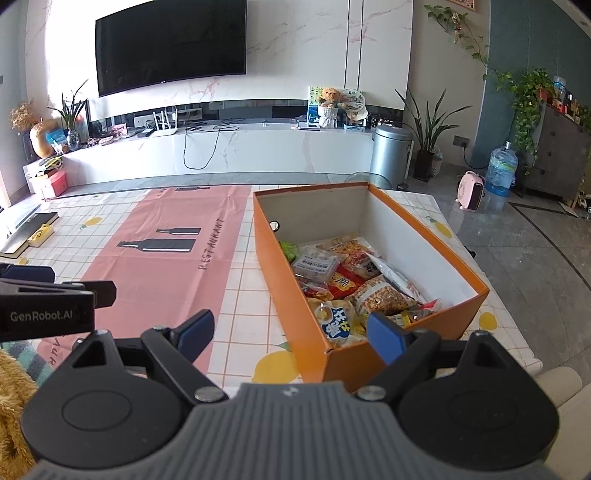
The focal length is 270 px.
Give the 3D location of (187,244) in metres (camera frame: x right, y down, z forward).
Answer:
(-0.200, -0.008, 0.504)

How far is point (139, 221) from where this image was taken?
0.573 meters

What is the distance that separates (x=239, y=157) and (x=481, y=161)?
215.7 cm

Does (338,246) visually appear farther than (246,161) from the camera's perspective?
No

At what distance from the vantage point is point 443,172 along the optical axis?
6.909 feet

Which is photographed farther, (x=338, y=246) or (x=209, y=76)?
(x=209, y=76)

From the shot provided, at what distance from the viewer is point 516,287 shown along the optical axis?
99.2 centimetres

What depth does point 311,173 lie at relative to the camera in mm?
1885

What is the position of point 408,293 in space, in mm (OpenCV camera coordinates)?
(156, 60, 345)

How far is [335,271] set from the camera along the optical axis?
397 millimetres

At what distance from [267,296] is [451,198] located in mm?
1807

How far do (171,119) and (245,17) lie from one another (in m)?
0.928

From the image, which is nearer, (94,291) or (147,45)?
(94,291)

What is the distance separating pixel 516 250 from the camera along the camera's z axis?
1234mm

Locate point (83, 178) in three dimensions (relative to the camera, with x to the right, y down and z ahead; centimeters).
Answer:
(-173.0, -58.8, 176.3)

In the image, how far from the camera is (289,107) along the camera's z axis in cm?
189.4

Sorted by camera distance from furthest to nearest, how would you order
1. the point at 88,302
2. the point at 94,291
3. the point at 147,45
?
the point at 147,45 > the point at 94,291 > the point at 88,302

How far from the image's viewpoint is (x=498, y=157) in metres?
1.761

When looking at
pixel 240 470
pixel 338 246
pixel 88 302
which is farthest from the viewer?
pixel 338 246

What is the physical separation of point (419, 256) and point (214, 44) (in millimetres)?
1884

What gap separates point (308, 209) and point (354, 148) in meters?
1.522

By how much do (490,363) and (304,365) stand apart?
23.7cm

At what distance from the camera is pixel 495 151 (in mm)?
1805
